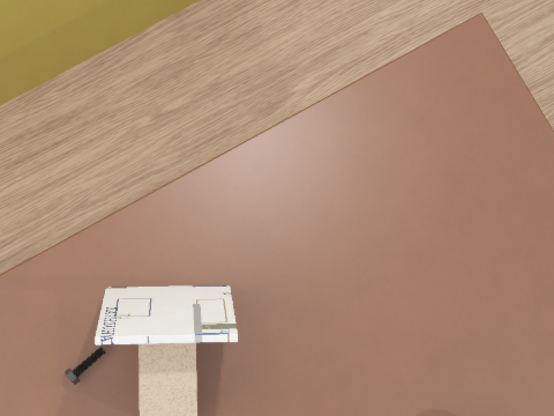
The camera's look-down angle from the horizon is 81°.
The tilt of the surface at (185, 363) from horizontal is 0°.
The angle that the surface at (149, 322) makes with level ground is 69°.
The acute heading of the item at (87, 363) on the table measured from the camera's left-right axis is 42°.
